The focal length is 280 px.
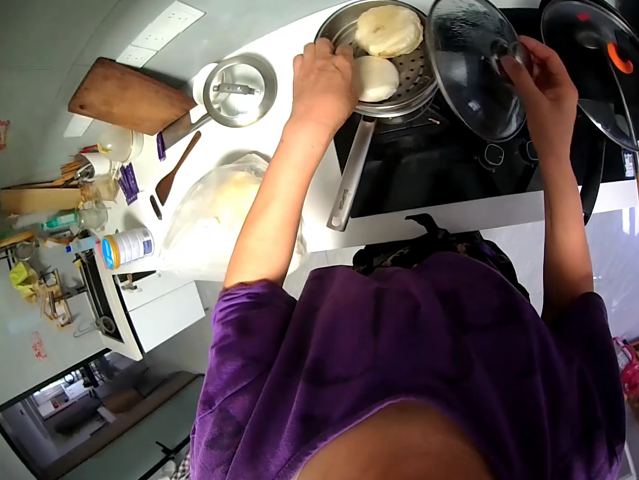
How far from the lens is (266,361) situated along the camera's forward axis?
0.23 meters

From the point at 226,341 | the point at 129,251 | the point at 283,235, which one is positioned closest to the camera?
the point at 226,341

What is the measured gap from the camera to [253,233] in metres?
0.30

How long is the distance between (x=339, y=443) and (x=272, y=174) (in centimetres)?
25.6

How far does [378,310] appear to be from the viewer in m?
0.25

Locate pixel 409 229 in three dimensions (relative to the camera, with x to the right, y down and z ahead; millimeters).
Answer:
(248, -29, 751)

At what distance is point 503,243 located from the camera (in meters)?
1.22

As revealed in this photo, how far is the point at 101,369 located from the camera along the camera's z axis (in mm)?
3947

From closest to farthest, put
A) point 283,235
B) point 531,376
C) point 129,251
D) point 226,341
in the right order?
point 531,376 < point 226,341 < point 283,235 < point 129,251

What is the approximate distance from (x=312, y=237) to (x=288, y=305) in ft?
1.22

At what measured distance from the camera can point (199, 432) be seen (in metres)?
0.18

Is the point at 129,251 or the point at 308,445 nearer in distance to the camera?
the point at 308,445

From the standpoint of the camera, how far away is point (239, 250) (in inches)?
12.38

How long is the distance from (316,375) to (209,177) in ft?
1.71

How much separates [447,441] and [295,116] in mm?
313

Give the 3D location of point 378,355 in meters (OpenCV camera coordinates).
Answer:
(0.048, 0.093, 0.211)

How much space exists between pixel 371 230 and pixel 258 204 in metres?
0.45

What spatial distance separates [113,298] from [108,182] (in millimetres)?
672

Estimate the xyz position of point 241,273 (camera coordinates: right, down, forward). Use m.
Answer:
(-0.089, 0.037, 0.309)

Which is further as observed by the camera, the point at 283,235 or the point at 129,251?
the point at 129,251

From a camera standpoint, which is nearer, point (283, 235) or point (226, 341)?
point (226, 341)

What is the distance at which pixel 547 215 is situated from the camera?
264 mm

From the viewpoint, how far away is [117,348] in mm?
1389
